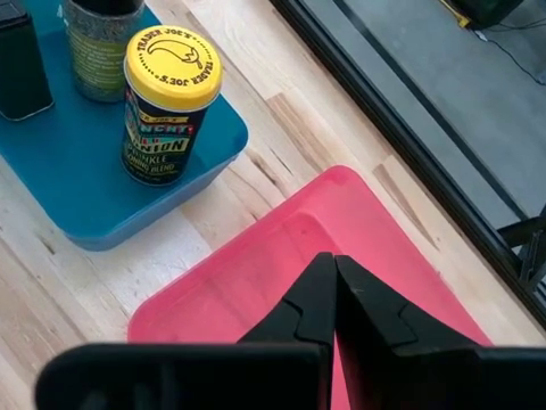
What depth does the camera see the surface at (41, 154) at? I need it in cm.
26.5 centimeters
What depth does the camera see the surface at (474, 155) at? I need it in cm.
183.5 centimeters
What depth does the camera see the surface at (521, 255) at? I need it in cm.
39.1 centimeters
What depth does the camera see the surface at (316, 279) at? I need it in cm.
8.5 centimeters
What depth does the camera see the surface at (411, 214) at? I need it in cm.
36.9 centimeters
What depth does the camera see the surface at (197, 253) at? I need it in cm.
27.8 centimeters
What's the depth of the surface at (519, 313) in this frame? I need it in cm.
37.4 centimeters
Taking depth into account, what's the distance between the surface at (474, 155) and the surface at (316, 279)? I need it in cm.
205.0 centimeters
